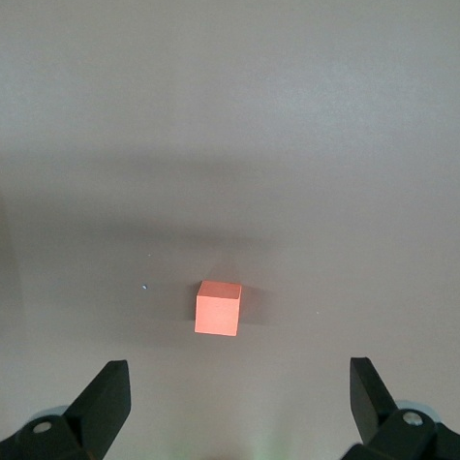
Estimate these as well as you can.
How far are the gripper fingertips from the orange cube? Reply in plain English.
Measured at the fingertips, my distance to the orange cube is 386 mm.
